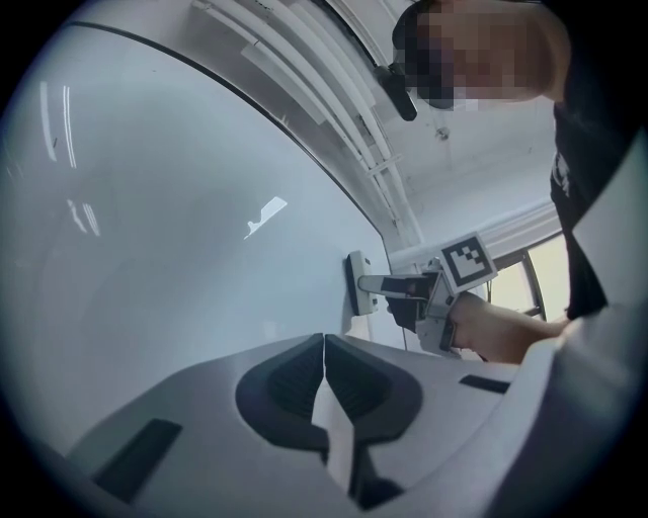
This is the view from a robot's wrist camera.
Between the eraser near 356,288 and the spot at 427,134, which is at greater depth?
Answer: The spot at 427,134
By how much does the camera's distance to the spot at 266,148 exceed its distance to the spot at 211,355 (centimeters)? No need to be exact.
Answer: 11 centimeters
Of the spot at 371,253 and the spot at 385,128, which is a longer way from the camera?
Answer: The spot at 385,128
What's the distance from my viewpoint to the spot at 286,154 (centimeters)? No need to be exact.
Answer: 23 centimeters
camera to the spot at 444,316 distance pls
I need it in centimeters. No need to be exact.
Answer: 15 centimeters
